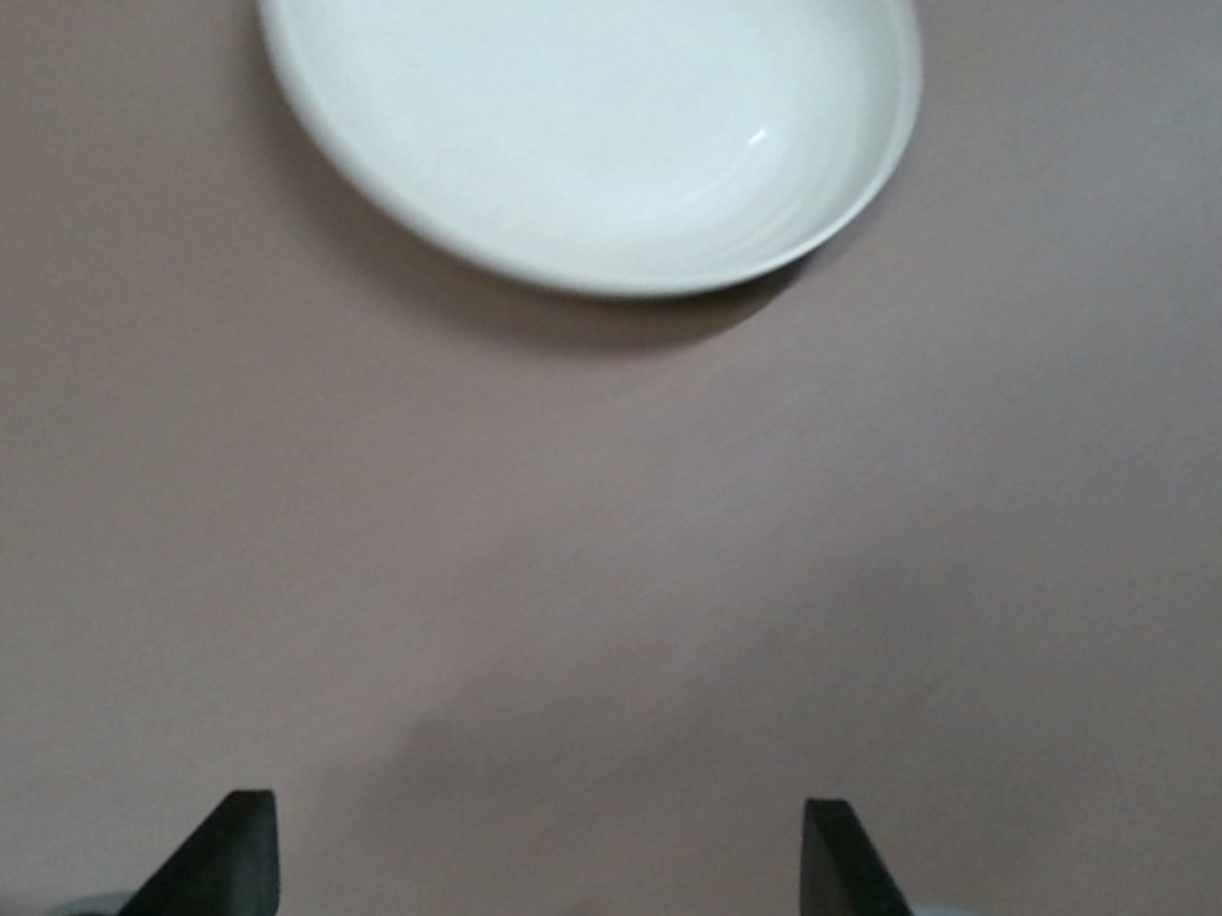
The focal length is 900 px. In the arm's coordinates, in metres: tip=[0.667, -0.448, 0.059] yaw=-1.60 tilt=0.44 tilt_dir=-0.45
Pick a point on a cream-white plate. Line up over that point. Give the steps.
Cream-white plate: pixel (594, 116)
Going straight down, the gripper lands at: (511, 828)
Error right in the picture ≈ 0.023 m
Error up in the picture ≈ 0.217 m
Picture right, in the arm's axes = (cos(yaw), sin(yaw)) = (cos(-1.60), sin(-1.60)) = (-0.029, -1.000)
Picture up, in the arm's axes = (-sin(yaw), cos(yaw)) = (1.000, -0.029)
Move = error right · picture right + error up · picture up = 0.023 · (-0.029, -1.000) + 0.217 · (1.000, -0.029) = (0.216, -0.029) m
New position = tip + move = (0.667, -0.448) + (0.216, -0.029) = (0.883, -0.477) m
Length of the move = √(0.216² + (-0.029)²) = 0.218 m
Lined up before the move (within 0.02 m)? 0.218 ≥ 0.02, so no
